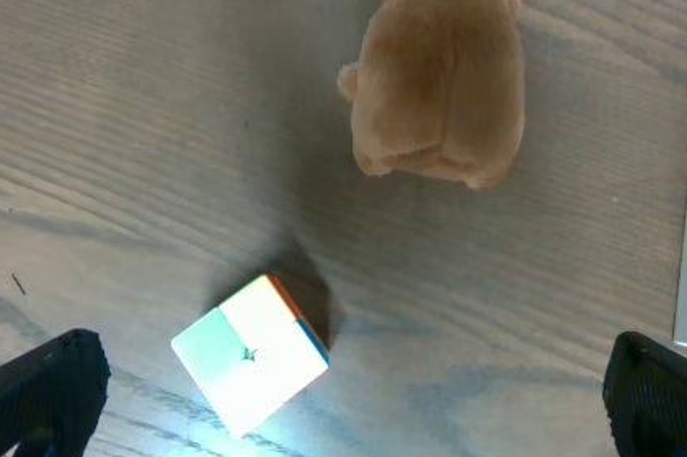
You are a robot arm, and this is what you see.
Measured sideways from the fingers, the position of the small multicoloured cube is 40 mm left.
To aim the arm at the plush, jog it 37 mm right and 5 mm up.
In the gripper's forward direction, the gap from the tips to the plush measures 154 mm.
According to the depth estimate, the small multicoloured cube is 225 mm from the camera.
